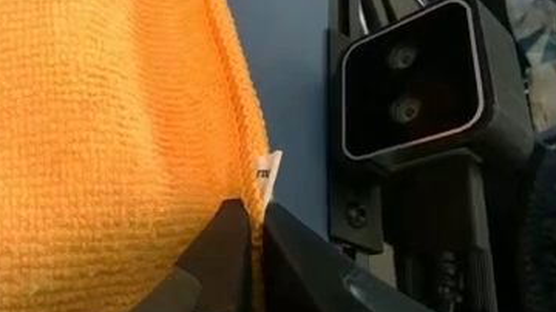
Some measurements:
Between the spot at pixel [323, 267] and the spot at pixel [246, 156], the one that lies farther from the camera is the spot at pixel [246, 156].
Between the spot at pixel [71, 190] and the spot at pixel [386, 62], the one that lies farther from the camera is the spot at pixel [386, 62].
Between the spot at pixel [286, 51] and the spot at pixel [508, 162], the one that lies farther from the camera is the spot at pixel [286, 51].
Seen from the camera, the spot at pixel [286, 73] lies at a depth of 17.9 centimeters.
